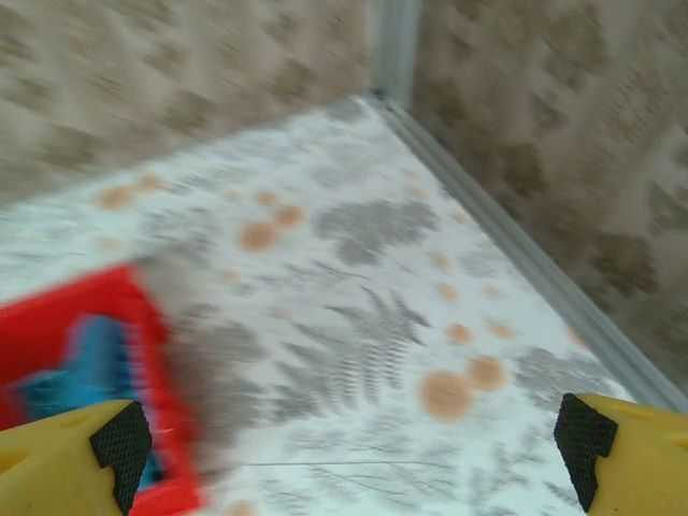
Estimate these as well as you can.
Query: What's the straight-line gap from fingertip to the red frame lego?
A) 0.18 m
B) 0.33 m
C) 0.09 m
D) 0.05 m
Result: B)
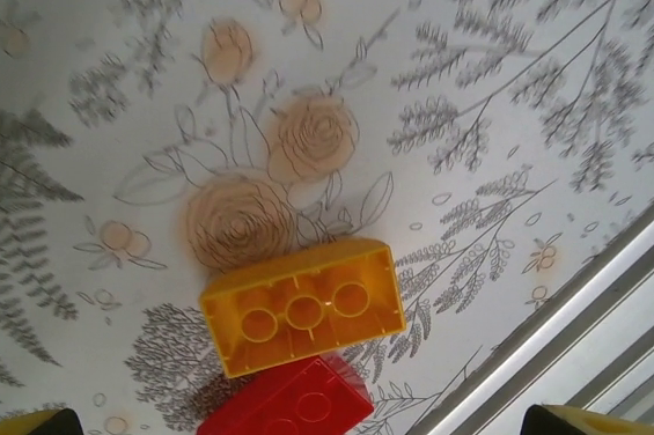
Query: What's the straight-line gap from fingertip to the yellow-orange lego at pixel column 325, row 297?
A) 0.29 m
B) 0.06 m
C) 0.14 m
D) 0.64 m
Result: B)
